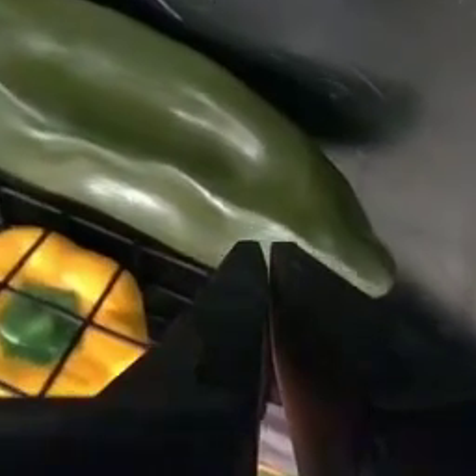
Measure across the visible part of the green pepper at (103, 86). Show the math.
Actual size ≈ 4.4 cm
Opposite edges: (55, 193), (133, 20)
Size in the image = √((133 - 55)² + (193 - 20)²) = 190 px
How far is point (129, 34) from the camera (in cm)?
12.9
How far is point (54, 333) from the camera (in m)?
0.195
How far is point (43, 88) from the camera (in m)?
0.126
